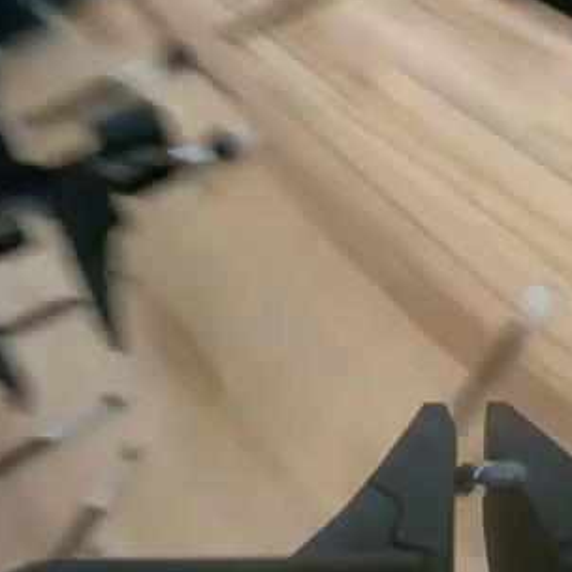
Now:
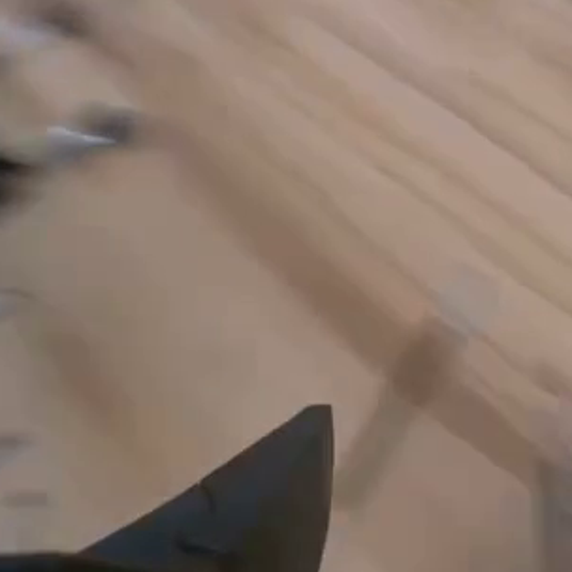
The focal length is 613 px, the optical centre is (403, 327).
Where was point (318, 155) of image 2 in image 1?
[406, 180]
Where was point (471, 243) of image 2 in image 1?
[541, 258]
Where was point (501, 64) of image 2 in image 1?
[565, 115]
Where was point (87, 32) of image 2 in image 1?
[200, 69]
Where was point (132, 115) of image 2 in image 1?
[236, 138]
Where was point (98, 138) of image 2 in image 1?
[208, 156]
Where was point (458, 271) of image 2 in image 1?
[530, 281]
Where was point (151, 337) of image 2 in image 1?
[254, 325]
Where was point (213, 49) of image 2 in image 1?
[311, 90]
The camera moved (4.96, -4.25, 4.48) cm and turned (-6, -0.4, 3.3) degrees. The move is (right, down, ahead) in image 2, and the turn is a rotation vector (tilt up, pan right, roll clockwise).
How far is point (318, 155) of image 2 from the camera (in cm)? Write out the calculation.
Match in image 1: (406, 180)
Lens distortion: small
Corrected for the turn = (406, 180) rotated by (6, 0.4, -3.3) degrees = (400, 110)
Disparity in x = 400 − 318 = 82 px
Pixels from centre = 400 − 403 = -3 px
Depth = (focal length × move right − pixels from centre × move ahead) / disparity = (613 × 4.96 − (-3) × 4.48) / 82 = (3040.48 − (-13.44)) / 82 = 3053.92 / 82 = 37.2 cm
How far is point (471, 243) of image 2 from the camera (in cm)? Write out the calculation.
Match in image 1: (541, 258)
Lens distortion: small
Corrected for the turn = (541, 258) rotated by (6, 0.4, -3.3) degrees = (542, 184)
Disparity in x = 542 − 471 = 71 px
Pixels from centre = 542 − 403 = 139 px
Depth = (focal length × move right − pixels from centre × move ahead) / disparity = (613 × 4.96 − 139 × 4.48) / 71 = (3040.48 − 622.72) / 71 = 2417.76 / 71 = 34.1 cm
